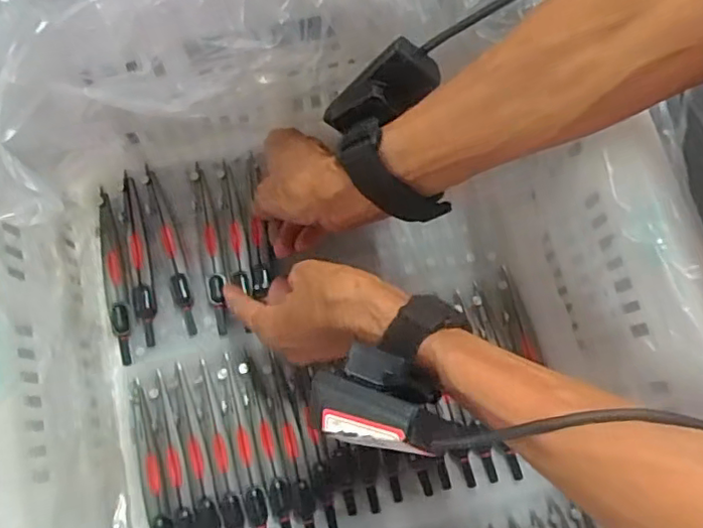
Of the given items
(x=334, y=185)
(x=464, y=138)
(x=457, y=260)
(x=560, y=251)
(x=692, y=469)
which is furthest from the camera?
(x=457, y=260)

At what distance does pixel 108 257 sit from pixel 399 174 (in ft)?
0.771

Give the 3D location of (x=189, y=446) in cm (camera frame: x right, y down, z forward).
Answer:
(-10.8, 12.2, 39.2)

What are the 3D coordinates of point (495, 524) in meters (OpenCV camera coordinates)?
(0.096, 0.174, 0.393)

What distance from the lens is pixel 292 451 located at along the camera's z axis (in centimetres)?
39.7

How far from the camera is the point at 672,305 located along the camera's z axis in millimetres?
271

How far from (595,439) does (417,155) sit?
0.511ft

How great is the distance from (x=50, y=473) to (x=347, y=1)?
0.280 meters

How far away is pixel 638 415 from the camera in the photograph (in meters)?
0.232

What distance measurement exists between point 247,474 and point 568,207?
266mm

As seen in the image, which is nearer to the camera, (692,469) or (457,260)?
(692,469)

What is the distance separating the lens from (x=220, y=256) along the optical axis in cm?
43.0

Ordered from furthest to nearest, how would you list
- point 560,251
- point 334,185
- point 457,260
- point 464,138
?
point 457,260 > point 560,251 > point 334,185 > point 464,138

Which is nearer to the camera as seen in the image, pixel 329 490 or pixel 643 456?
pixel 643 456

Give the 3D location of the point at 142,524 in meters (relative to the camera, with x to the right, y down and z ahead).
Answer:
(-0.135, 0.168, 0.381)

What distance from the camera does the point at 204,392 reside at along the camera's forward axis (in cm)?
40.5

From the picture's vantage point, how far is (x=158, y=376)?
0.404 metres

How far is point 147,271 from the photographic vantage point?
0.424m

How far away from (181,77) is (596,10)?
20.1 cm

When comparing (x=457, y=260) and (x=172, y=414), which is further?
(x=457, y=260)

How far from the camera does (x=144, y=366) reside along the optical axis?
406 mm

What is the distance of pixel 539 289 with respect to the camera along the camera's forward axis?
1.351ft

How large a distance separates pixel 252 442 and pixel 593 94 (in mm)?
297
